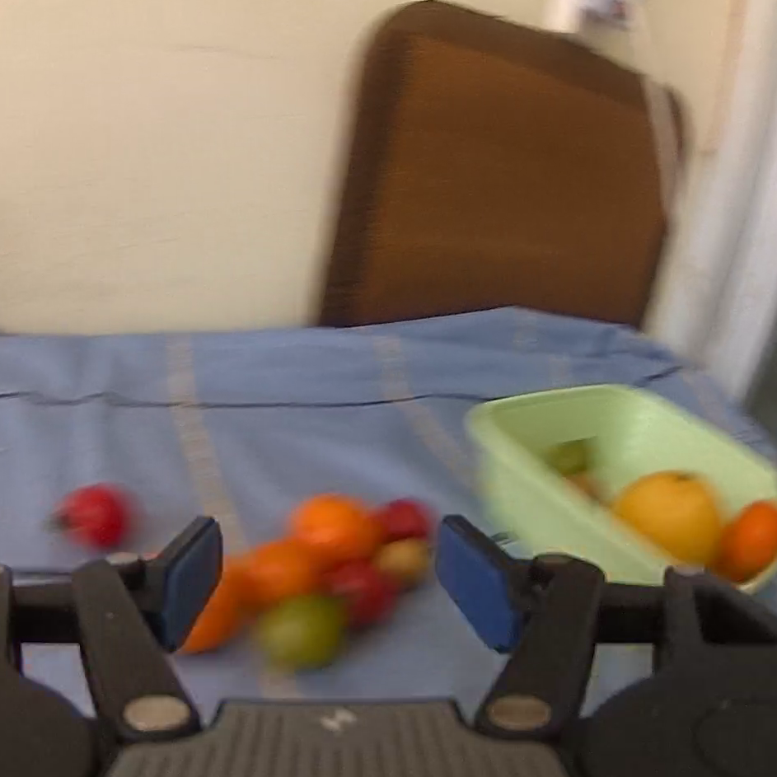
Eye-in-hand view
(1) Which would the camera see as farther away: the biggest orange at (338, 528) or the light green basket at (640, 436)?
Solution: light green basket
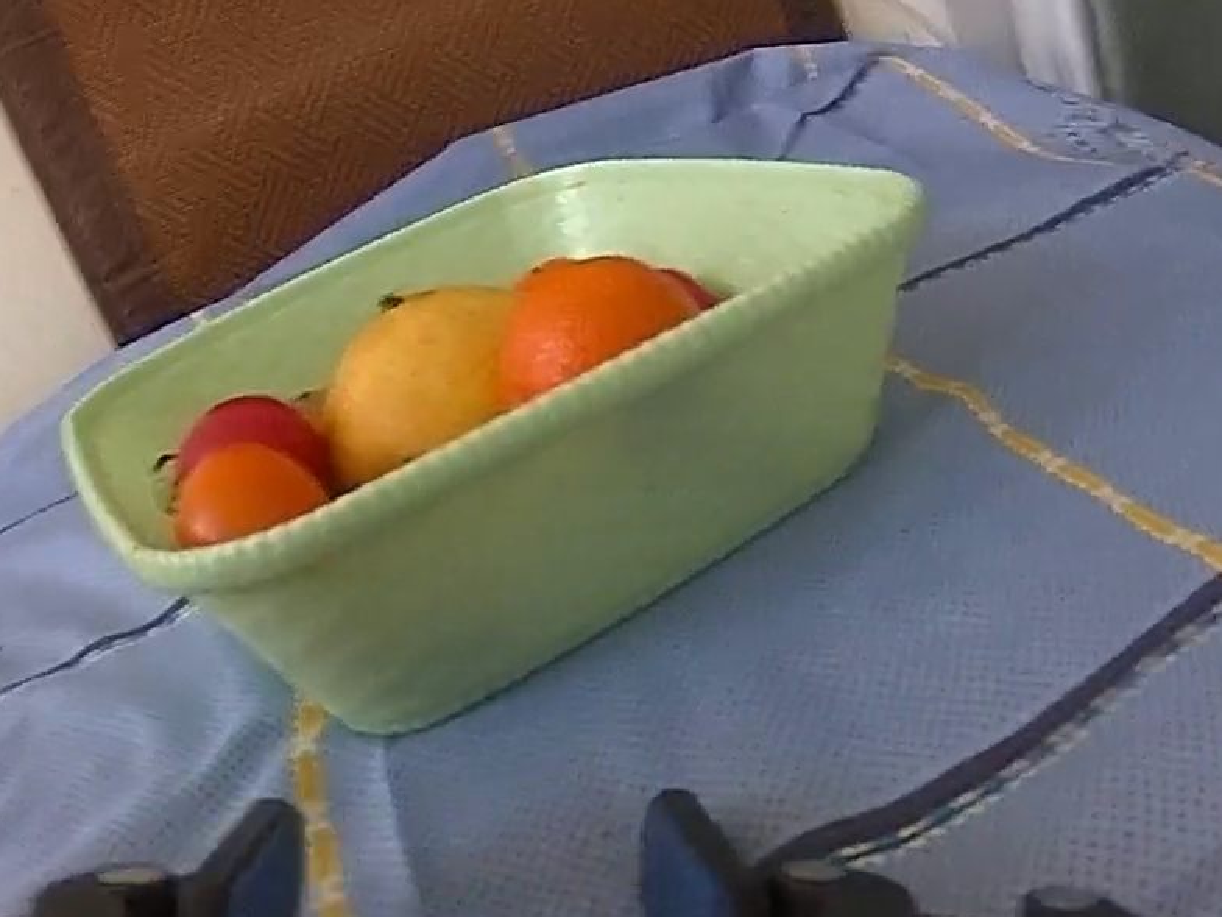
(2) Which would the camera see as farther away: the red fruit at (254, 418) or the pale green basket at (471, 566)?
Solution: red fruit
